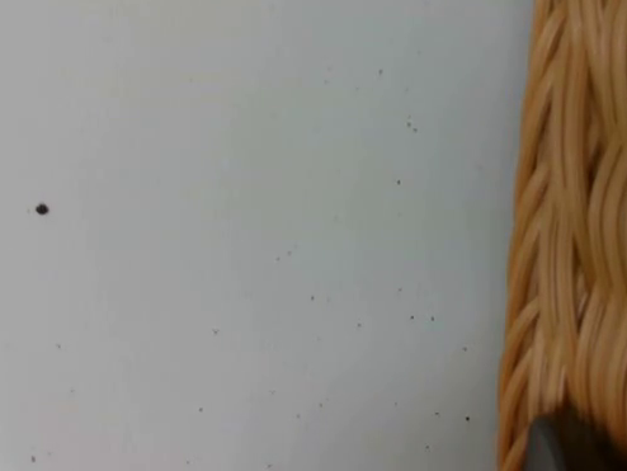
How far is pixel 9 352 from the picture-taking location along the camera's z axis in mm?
155

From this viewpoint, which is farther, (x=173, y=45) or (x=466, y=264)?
(x=466, y=264)

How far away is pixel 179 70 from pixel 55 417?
0.250ft

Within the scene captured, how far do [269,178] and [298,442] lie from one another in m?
0.06

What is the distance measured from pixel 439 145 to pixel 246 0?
0.202 feet

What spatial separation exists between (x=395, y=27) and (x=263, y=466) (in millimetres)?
111

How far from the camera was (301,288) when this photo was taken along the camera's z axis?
0.18 m

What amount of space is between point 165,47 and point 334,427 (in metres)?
0.10

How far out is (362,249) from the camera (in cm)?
19.2

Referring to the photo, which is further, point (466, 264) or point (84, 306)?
point (466, 264)

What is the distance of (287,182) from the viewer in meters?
0.18

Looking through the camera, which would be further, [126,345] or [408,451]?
[408,451]

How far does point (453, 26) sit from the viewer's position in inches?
7.86

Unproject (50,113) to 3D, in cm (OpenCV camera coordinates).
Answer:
(-5.1, -2.4, 15.4)

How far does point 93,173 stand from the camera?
159mm

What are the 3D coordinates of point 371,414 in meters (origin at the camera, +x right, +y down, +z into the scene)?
(0.014, 0.045, 0.194)

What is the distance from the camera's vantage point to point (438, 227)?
0.20 m

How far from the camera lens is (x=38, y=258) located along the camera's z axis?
0.511 feet

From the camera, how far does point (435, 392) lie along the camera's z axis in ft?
0.66

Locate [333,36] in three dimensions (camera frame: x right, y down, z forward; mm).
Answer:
(5, -47, 183)

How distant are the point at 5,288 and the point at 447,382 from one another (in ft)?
0.36
